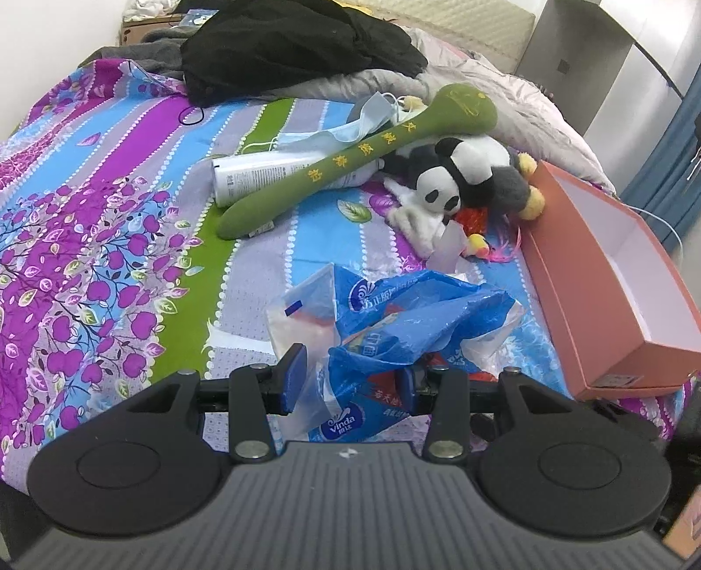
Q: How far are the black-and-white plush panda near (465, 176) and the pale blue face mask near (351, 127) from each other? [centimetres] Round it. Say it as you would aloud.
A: Fifteen centimetres
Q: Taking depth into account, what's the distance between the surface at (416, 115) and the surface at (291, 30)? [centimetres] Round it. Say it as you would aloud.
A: Thirty-one centimetres
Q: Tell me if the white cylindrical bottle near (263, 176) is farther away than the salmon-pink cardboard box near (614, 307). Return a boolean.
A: True
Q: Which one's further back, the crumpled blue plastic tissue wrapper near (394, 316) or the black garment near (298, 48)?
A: The black garment
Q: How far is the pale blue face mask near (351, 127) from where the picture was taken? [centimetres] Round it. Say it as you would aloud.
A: Thirty-eight centimetres
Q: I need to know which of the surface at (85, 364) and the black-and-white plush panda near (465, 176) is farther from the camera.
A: The black-and-white plush panda near (465, 176)
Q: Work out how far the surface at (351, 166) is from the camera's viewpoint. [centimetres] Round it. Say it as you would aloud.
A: Thirty-eight centimetres
